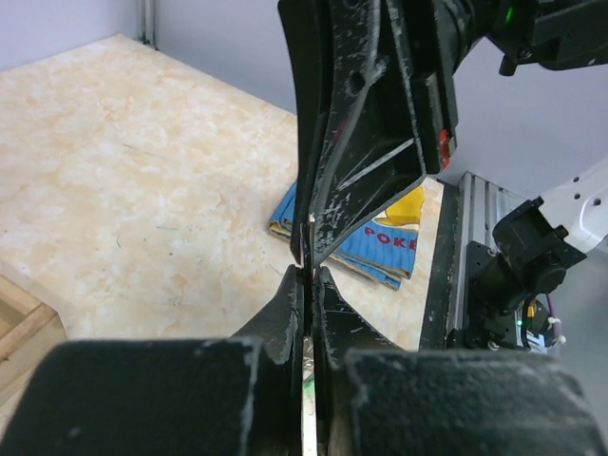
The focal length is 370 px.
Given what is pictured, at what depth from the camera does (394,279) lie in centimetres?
47.5

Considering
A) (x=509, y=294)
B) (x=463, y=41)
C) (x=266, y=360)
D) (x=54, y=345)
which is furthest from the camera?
(x=509, y=294)

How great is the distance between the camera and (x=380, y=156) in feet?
0.58

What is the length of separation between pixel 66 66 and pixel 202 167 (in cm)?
31.5

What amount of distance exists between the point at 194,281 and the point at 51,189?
20.8cm

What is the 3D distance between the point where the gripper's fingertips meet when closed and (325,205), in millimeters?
32

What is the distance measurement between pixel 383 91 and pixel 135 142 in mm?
462

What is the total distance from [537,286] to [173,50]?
804 mm

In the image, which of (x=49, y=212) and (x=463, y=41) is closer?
(x=463, y=41)

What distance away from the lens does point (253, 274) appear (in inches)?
17.16

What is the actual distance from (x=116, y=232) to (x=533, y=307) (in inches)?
22.11

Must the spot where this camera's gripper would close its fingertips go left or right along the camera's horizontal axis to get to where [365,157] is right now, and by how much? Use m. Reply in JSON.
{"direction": "right", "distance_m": 0.026}

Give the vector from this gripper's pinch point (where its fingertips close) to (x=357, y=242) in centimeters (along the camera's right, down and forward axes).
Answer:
(6.3, -0.1, 34.1)

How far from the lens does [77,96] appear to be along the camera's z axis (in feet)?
1.84

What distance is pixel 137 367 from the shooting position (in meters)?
0.03

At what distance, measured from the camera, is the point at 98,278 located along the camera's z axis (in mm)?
377

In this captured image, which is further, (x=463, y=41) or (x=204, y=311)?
(x=204, y=311)

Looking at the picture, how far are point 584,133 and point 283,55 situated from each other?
55.6cm

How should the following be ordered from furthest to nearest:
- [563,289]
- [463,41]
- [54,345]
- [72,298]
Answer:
[563,289], [72,298], [54,345], [463,41]

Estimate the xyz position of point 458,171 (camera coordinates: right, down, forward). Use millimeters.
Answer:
(300, -115, 742)

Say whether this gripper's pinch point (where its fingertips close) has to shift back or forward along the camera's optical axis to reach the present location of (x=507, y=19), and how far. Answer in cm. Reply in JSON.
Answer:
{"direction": "forward", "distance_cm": 6.0}

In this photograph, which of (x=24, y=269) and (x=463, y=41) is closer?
(x=463, y=41)

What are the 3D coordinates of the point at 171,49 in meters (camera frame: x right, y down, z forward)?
(-0.296, -0.385, 0.793)

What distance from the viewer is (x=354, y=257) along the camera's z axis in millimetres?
473

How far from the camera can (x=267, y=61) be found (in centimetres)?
73.5

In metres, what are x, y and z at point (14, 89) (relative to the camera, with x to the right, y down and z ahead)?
(-0.426, -0.201, 0.531)

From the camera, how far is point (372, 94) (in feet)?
0.56
